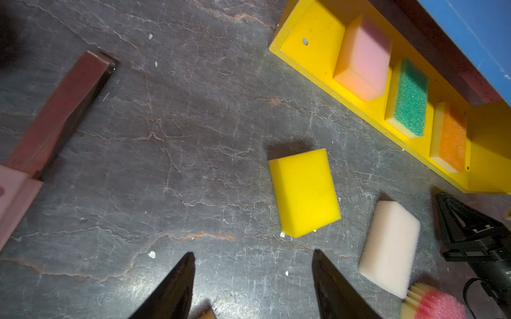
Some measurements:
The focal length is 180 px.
Suppose the yellow base tier at pixel (314, 20) got nudged directly away from the green sponge at pixel (405, 114). Would it move to the right or left in the image? left
If the small yellow sponge at pixel (306, 197) switched sides relative to the gripper, would it end up on the camera's right? no
If a perception system reported the yellow base tier at pixel (314, 20)'s side relative to the gripper in the camera view without error, which side would it report, left or right? right
If a card slides sideways across the lens and the white sponge at pixel (392, 237) is still visible after the small yellow sponge at pixel (306, 197) is hidden, which side did the card come from, left or right? left
Of right or left, which half of the picture lacks the green sponge at pixel (405, 114)? left
